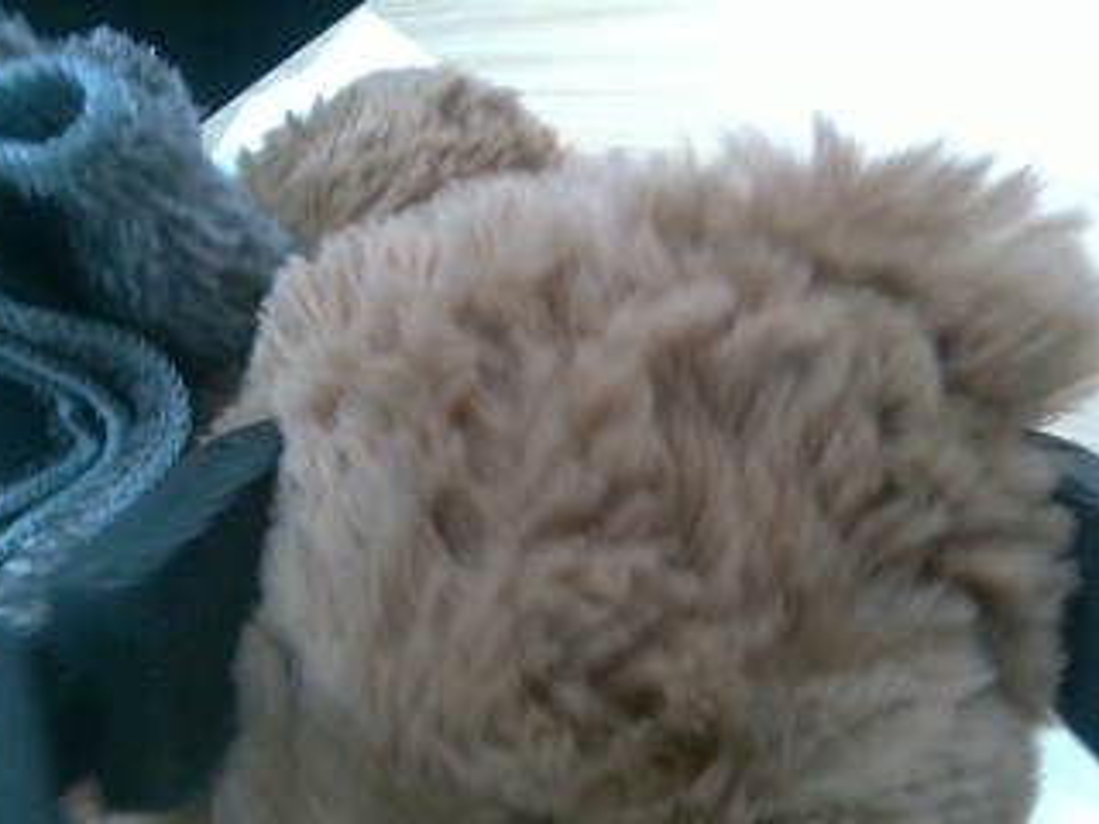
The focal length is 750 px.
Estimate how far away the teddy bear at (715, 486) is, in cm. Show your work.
Actual span ≈ 8.3 cm
Endpoints: (287, 443), (1073, 523)
Span in the image = √((1073 − 287)² + (523 − 443)²) = 790 px
Depth = focal length × actual span ÷ span in the image = 750 × 8.3 ÷ 790 = 7.9 cm
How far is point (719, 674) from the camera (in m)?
0.072
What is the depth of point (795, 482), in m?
0.075
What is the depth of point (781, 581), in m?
0.074
